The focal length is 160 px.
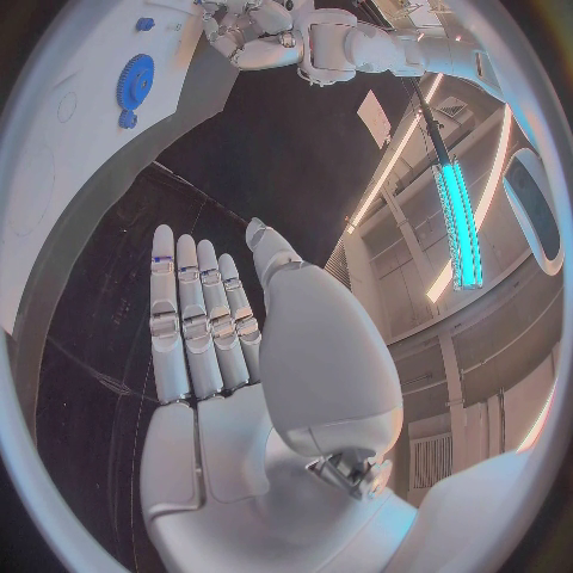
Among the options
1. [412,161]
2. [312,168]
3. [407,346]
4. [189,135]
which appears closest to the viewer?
[189,135]

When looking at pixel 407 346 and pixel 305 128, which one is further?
pixel 407 346

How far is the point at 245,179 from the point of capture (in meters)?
0.87

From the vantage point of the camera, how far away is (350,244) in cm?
242.4

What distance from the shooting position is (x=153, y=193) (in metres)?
0.66

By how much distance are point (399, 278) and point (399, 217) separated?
32.69 inches

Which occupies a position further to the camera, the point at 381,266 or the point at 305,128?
the point at 381,266

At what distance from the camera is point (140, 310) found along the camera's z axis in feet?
1.79

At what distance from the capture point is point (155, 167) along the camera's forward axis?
2.215 feet

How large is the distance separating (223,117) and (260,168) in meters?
0.33

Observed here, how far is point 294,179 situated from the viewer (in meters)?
0.93

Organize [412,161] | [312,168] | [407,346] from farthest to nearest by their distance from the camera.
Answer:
[412,161] > [407,346] > [312,168]

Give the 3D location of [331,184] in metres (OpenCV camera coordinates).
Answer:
(0.345, -0.558, 0.996)

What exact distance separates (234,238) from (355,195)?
0.90 metres

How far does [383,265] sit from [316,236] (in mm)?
2190

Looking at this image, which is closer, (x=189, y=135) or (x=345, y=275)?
(x=189, y=135)

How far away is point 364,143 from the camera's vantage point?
0.87 meters

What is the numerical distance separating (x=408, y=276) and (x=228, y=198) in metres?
2.77

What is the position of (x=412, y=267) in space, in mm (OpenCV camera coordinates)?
(2173, -235, 2143)

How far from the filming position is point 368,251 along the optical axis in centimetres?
289.4

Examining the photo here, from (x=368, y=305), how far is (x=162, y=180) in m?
2.46

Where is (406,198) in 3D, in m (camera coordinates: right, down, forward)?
(2.261, -1.258, 2.228)

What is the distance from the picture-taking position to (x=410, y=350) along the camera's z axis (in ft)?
5.00
